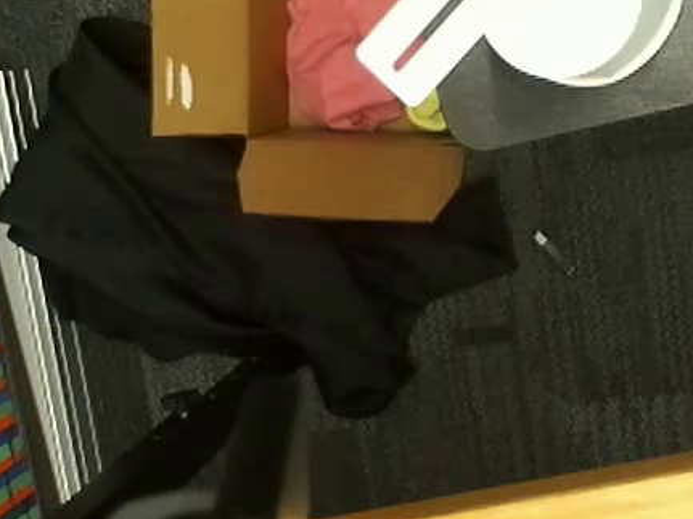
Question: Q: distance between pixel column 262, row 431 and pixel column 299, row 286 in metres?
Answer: Roughly 1.19 m in a straight line.

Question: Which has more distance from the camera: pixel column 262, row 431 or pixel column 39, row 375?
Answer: pixel column 39, row 375

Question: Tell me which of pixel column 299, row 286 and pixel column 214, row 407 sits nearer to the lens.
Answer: Pixel column 214, row 407 is nearer the lens.

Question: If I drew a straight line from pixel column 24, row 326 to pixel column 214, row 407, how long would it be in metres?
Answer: About 0.44 m.

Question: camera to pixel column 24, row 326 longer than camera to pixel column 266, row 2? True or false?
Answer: true

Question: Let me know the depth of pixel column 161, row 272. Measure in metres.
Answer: Maybe 1.36 m.

